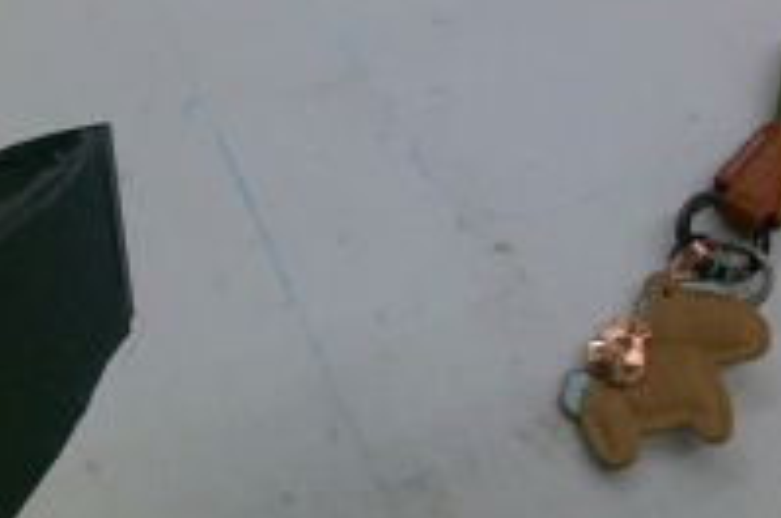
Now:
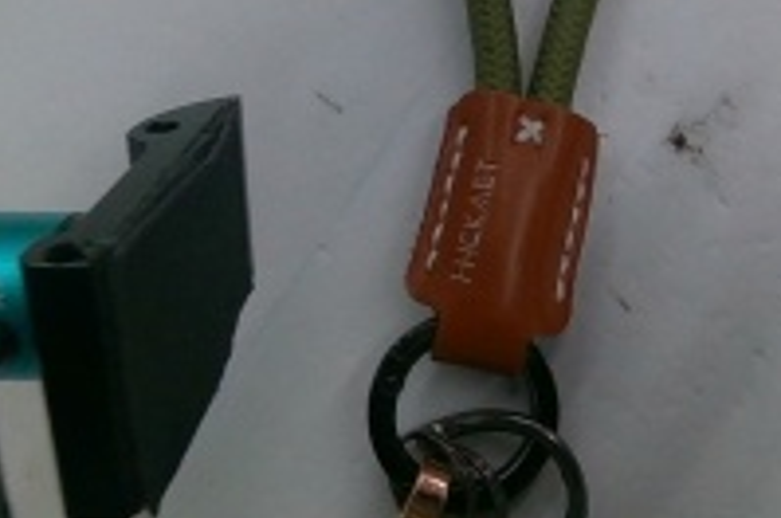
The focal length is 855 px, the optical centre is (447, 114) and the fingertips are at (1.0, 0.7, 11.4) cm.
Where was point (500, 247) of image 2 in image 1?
[765, 175]
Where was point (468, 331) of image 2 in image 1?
[742, 197]
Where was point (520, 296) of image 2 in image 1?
[768, 193]
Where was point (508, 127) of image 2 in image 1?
out of view
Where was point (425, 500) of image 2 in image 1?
[692, 253]
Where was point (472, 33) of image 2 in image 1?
[777, 109]
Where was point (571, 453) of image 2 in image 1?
[771, 270]
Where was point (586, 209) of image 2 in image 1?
out of view
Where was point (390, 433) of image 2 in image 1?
[689, 222]
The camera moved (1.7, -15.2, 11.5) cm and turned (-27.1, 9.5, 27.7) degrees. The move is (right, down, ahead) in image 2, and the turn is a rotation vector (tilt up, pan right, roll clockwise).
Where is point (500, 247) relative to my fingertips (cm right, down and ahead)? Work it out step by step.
Same point in image 1: (765, 175)
Lens distortion: small
Corrected for the turn = (765, 175) rotated by (27.1, -9.5, -27.7) degrees = (532, -366)
Shift in y = -366 - 247 = -613 px
Pixels from centre = -366 - 114 = -480 px
Depth = (focal length * move down - pixels from centre * move ahead) / shift = (855 * (-15.2) - (-480) * 11.5) / (-613) = (-12996 - (-5520)) / (-613) = -7476 / (-613) = 12.2 cm
Right of the camera = (x - centre x) * depth / focal length = (500 - 447) * 12.2 / 855 = 0.8 cm
Down from the camera = (y - centre y) * depth / focal length = (247 - 114) * 12.2 / 855 = 1.9 cm
Offset = (right, down, depth) - fingertips = (0.8, 1.9, 12.2) - (1.0, 0.7, 11.4) = (-0.2, 1.2, 0.8) cm
Between the fingers? maybe
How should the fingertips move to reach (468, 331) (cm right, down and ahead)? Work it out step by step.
Same point in image 1: (742, 197)
Lens distortion: small
Corrected for the turn = (742, 197) rotated by (27.1, -9.5, -27.7) degrees = (519, -330)
Shift in y = -330 - 331 = -661 px
Pixels from centre = -330 - 114 = -444 px
Depth = (focal length * move down - pixels from centre * move ahead) / shift = (855 * (-15.2) - (-444) * 11.5) / (-661) = (-12996 - (-5106)) / (-661) = -7890 / (-661) = 11.9 cm
Right of the camera = (x - centre x) * depth / focal length = (468 - 447) * 11.9 / 855 = 0.3 cm
Down from the camera = (y - centre y) * depth / focal length = (331 - 114) * 11.9 / 855 = 3.0 cm
Offset = (right, down, depth) - fingertips = (0.3, 3.0, 11.9) - (1.0, 0.7, 11.4) = (-0.7, 2.3, 0.5) cm
Between the fingers? no
